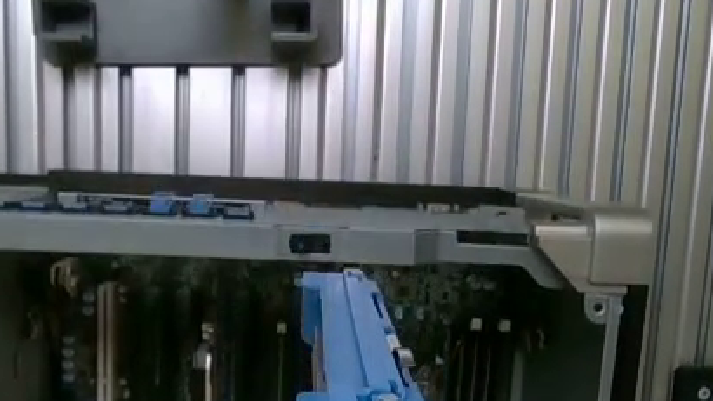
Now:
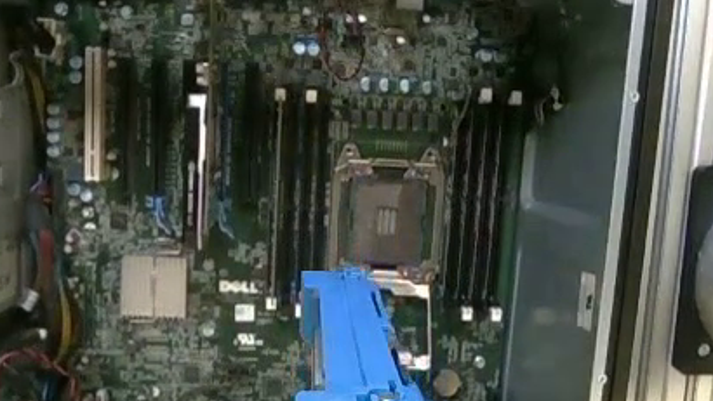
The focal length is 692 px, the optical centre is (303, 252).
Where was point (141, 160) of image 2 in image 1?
[151, 381]
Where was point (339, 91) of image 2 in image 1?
hidden
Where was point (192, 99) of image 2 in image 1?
[198, 359]
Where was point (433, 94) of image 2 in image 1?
[426, 319]
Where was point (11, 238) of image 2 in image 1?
out of view
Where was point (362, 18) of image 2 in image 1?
hidden
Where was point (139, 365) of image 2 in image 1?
out of view
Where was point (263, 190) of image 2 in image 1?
out of view
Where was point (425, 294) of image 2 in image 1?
out of view
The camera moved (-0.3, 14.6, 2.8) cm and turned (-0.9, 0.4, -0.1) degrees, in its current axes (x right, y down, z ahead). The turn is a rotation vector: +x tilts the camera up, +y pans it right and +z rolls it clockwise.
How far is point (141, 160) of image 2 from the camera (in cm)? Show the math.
In image 1: (151, 381)
Lens distortion: small
With the camera's turn undone = (151, 381) rotated by (0.9, -0.4, 0.1) degrees = (146, 370)
Parallax in y = 370 - 160 = 210 px
Pixels from centre = 370 - 252 = 118 px
Depth = (focal length * move down - pixels from centre * move ahead) / parallax = (692 * 14.6 - 118 * 2.8) / 210 = (10103.2 - 330.4) / 210 = 9772.8 / 210 = 46.5 cm
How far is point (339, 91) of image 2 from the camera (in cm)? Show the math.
In image 1: hidden, so can't triangulate
Depth ≈ 46.2 cm
